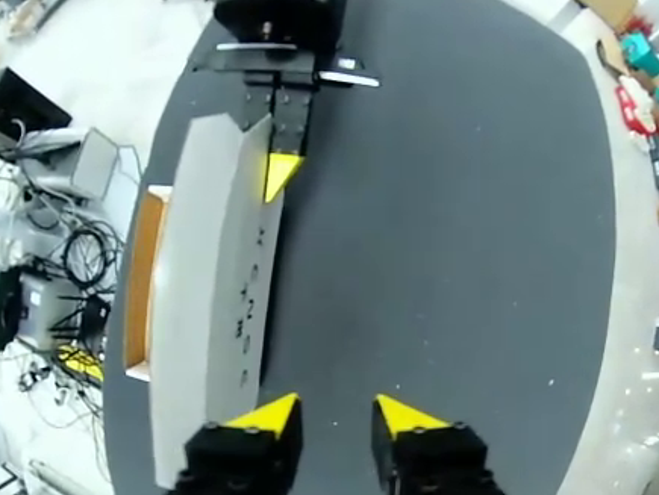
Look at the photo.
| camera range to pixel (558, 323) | 13.3 inches |
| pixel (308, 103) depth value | 8.0 inches |
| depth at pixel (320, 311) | 12.8 inches |
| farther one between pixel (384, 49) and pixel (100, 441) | pixel (100, 441) |
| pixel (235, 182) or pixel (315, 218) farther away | pixel (315, 218) |
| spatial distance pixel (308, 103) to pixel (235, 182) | 3.3 inches |
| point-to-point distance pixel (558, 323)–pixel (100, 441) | 65.1 inches |
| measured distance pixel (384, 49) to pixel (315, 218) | 10.4 inches |
